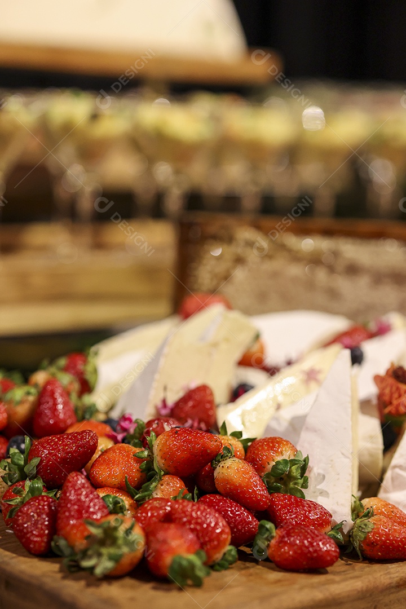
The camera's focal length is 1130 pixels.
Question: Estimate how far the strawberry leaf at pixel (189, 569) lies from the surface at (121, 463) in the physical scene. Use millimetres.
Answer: The distance is about 90 millimetres.

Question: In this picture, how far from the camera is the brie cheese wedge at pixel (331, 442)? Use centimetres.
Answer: I'd estimate 59.5 centimetres.

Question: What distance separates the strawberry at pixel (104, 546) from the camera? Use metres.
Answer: Depth: 0.491 metres.

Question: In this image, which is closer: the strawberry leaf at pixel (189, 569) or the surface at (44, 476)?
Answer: Should be the strawberry leaf at pixel (189, 569).

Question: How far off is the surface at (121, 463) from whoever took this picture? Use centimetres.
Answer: Roughly 56.2 centimetres from the viewpoint.

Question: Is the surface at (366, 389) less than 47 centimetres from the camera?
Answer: nope

